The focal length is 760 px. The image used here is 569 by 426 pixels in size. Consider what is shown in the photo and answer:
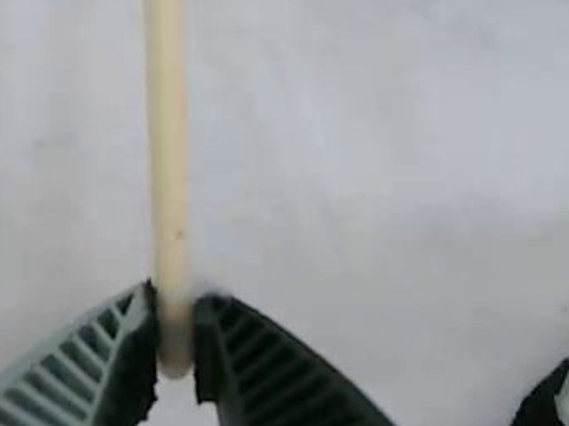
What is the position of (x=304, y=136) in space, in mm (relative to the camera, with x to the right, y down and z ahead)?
(4, -17, 168)

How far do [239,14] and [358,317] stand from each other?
0.085 metres

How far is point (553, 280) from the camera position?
20.9 centimetres

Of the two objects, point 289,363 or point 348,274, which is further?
point 348,274

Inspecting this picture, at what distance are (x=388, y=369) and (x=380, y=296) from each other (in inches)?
0.97

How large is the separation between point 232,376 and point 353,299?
0.285 feet

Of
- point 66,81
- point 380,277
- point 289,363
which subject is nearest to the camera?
point 289,363

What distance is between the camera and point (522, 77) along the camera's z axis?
0.582 feet

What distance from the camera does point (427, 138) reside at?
178 millimetres

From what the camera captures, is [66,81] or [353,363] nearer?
[66,81]

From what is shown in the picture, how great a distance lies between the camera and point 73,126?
15.1cm

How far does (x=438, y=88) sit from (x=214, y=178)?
0.054 metres

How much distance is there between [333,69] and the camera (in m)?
0.163

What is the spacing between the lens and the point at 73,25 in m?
0.142

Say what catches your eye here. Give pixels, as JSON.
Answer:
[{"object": "chopstick", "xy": [158, 22]}]

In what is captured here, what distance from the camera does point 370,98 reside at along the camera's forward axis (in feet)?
0.553

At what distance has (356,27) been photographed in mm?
160

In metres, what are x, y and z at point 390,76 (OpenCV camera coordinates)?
(0.023, -0.030, 0.167)
